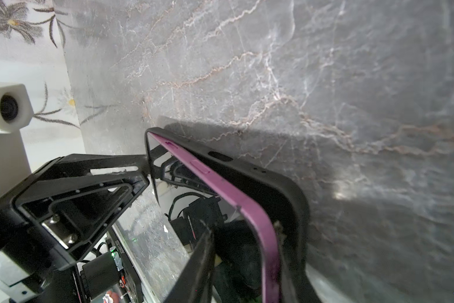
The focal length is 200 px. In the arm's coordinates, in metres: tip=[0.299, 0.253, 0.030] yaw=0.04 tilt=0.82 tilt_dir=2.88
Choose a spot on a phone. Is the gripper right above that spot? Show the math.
Phone: at (208, 180)
Where the gripper would land: (265, 222)
Offset right in the image: about -0.014 m
Offset up in the image: about 0.028 m
Image right, in the arm's axes = (cos(yaw), sin(yaw)) = (cos(0.04), sin(0.04)) = (0.999, 0.040)
Image up, in the arm's axes = (-sin(yaw), cos(yaw)) = (-0.040, 0.999)
Move = offset right * image right + offset up * image up = -0.014 * (0.999, 0.040) + 0.028 * (-0.040, 0.999) = (-0.015, 0.027) m
Target = tip + move = (0.299, 0.253) + (-0.015, 0.027) = (0.284, 0.280) m
Distance to move = sqrt((-0.015)^2 + 0.027^2) = 0.031 m
Lined up (within 0.02 m)? 0.031 >= 0.02, so no
